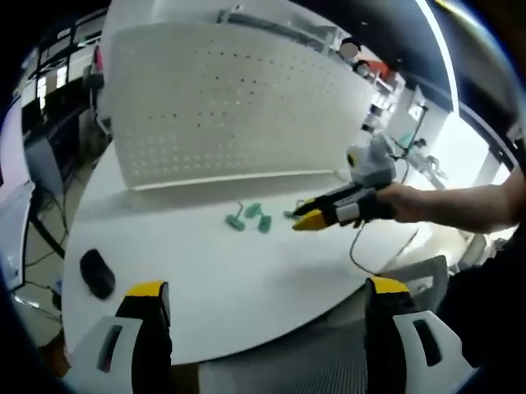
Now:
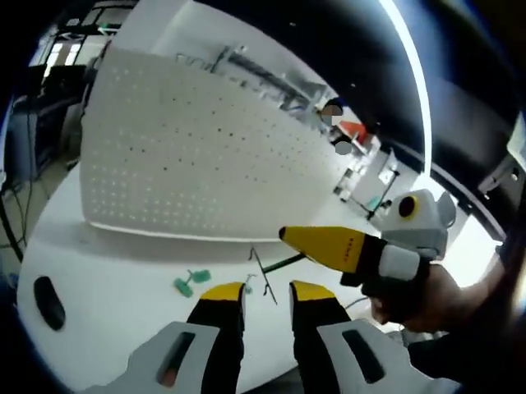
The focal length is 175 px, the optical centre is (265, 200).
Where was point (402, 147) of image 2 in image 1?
[427, 83]
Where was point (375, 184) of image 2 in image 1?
[405, 120]
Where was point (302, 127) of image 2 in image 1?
[322, 57]
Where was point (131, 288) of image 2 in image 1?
[183, 234]
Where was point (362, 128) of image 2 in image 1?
[384, 66]
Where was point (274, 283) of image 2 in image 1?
hidden
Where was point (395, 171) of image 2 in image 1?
[424, 106]
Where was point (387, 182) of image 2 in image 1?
[417, 118]
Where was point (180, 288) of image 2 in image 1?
[233, 223]
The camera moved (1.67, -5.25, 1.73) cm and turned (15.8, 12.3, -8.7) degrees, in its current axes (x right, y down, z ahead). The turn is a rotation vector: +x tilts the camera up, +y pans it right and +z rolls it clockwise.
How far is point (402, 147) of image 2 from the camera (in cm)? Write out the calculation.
Match in image 1: (427, 83)
Lens distortion: too large to triangulate
Estimated depth ≈ 358.1 cm
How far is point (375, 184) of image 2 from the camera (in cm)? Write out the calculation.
Match in image 1: (405, 120)
Lens distortion: too large to triangulate
Estimated depth ≈ 452.2 cm
